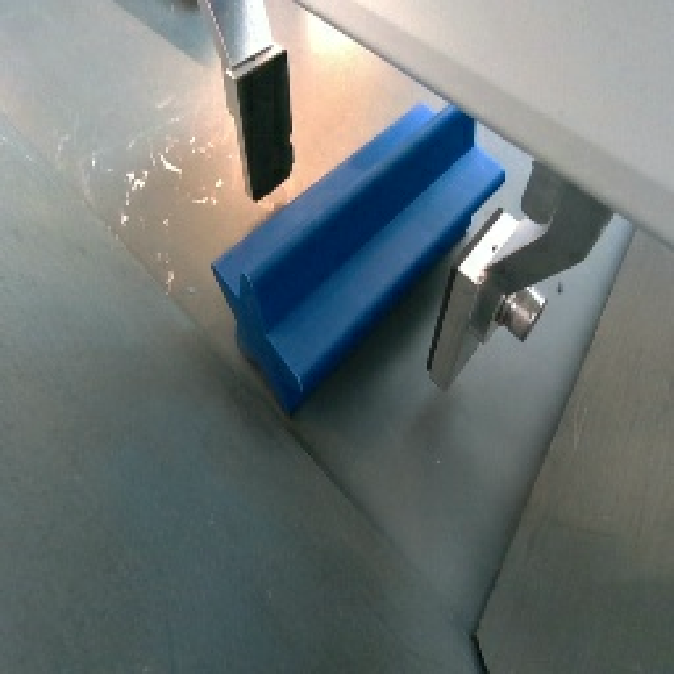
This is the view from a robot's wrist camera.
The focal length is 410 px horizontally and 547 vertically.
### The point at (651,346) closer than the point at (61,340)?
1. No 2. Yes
1

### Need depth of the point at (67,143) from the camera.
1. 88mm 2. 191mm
2

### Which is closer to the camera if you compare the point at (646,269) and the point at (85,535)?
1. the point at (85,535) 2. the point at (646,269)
1

